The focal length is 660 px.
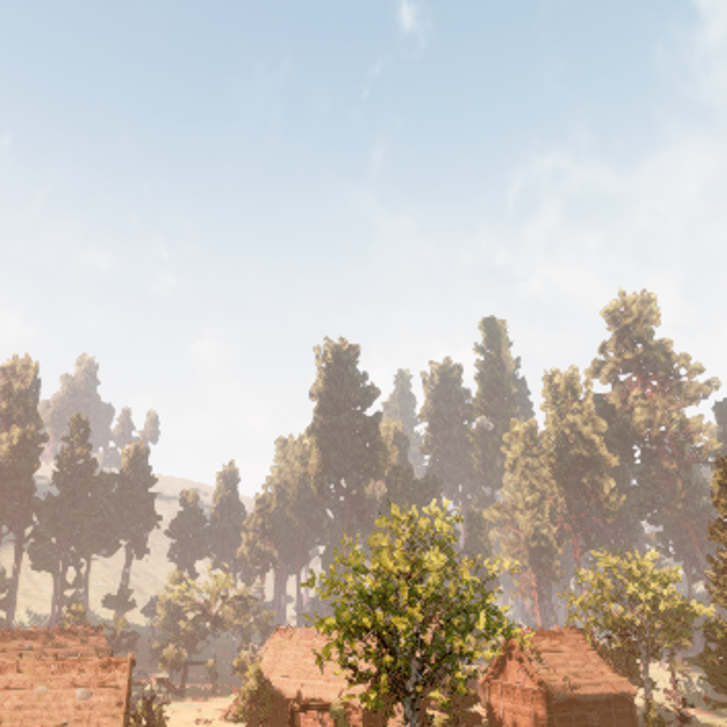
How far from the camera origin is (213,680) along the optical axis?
7408 centimetres

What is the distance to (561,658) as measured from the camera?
56.2 meters

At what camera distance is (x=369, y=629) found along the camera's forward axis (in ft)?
81.8

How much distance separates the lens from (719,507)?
6697 cm

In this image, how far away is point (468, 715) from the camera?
5490 centimetres

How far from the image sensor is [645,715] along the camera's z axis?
49.1 metres

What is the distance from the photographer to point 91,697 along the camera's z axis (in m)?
40.7

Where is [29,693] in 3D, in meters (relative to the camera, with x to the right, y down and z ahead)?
(-21.66, 21.23, 39.90)

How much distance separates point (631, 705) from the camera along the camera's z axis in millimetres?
55307

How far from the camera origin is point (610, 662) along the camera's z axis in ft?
190
